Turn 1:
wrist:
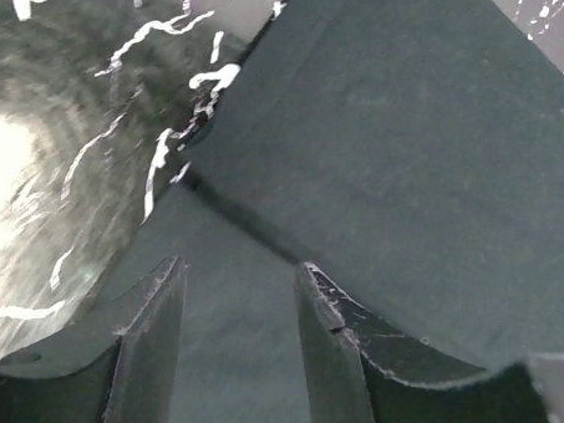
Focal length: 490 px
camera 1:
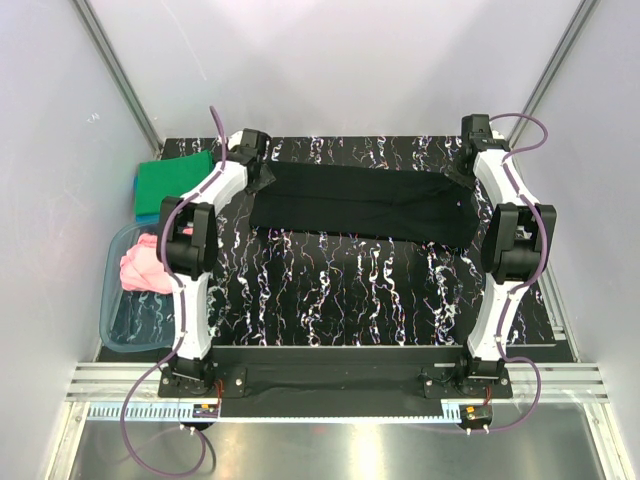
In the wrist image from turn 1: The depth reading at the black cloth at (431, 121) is 219 mm.
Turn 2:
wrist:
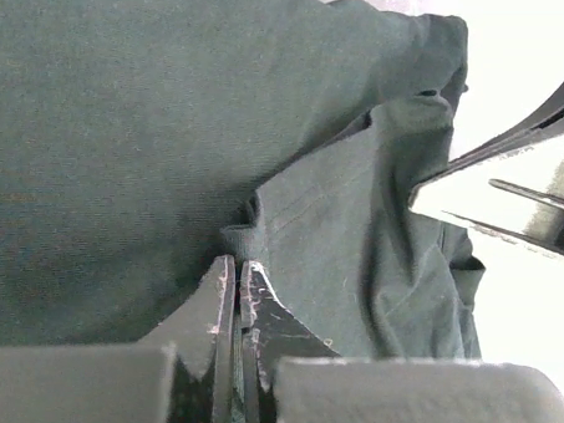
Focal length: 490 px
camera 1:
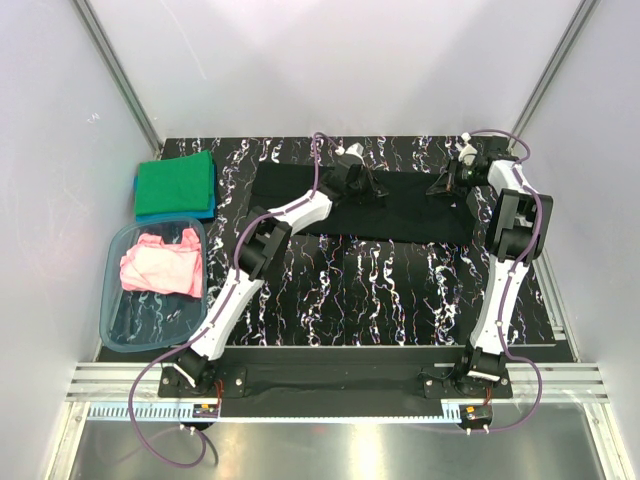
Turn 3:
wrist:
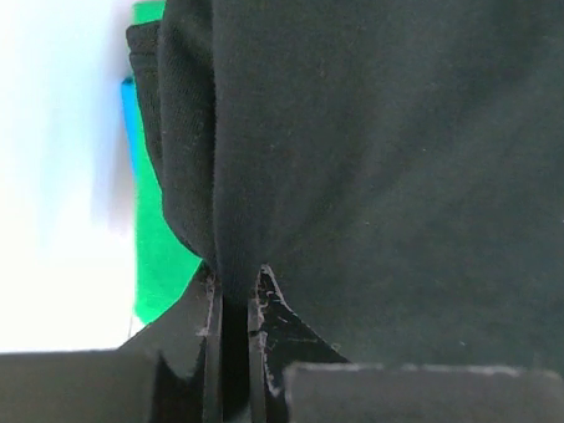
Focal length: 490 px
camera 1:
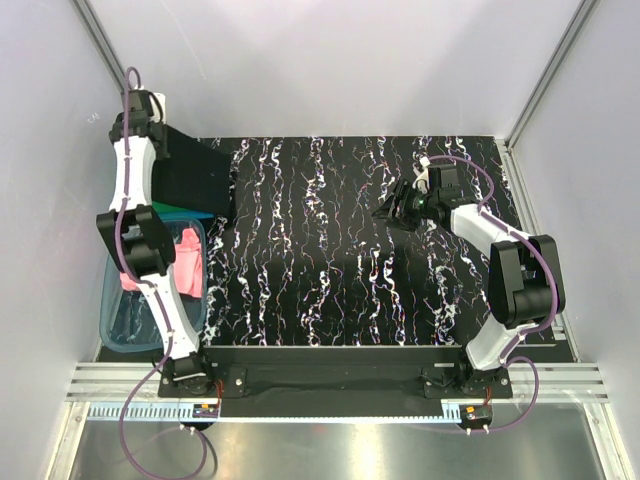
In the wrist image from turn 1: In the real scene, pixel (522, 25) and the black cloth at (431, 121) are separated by 60 mm, point to point.
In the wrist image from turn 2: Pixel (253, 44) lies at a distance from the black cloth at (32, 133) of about 88 mm.
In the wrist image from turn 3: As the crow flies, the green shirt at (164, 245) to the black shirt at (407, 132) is 160 mm.
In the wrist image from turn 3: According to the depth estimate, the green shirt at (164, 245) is 304 mm from the camera.
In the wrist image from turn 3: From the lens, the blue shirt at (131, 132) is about 313 mm away.
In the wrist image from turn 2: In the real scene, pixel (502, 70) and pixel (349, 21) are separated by 296 mm, point to point.
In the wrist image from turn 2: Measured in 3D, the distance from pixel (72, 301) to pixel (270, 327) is 71 mm.
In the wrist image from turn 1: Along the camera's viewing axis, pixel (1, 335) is 185 mm out.
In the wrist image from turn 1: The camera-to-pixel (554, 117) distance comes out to 237 mm.
